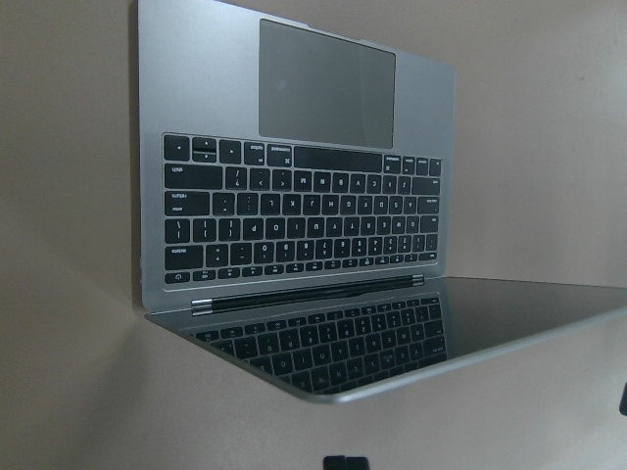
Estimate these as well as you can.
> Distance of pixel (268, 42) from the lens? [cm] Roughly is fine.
About 34 centimeters
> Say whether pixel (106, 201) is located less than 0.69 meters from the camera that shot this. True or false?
True
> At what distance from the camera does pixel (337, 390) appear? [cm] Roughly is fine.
About 14 centimeters
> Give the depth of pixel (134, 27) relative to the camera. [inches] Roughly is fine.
About 11 inches
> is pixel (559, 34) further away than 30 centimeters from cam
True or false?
True
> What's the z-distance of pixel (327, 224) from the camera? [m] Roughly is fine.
About 0.38 meters
